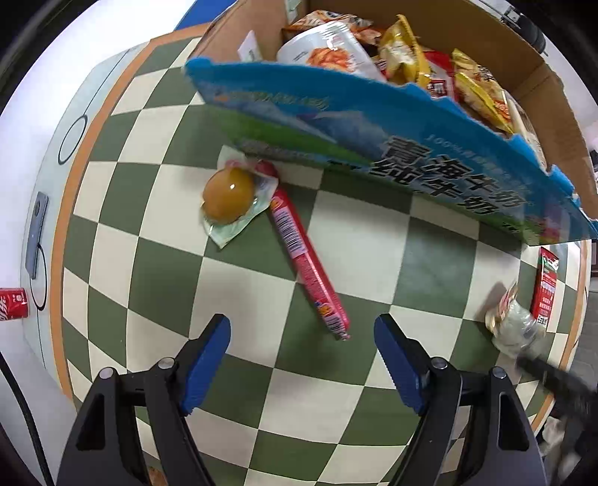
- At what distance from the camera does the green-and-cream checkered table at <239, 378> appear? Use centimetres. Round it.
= 17
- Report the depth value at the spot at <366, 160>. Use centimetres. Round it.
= 14
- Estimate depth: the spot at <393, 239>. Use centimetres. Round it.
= 17
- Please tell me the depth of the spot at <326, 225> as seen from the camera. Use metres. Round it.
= 0.17
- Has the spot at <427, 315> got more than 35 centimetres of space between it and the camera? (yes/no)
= no
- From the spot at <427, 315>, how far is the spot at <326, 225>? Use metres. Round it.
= 0.11
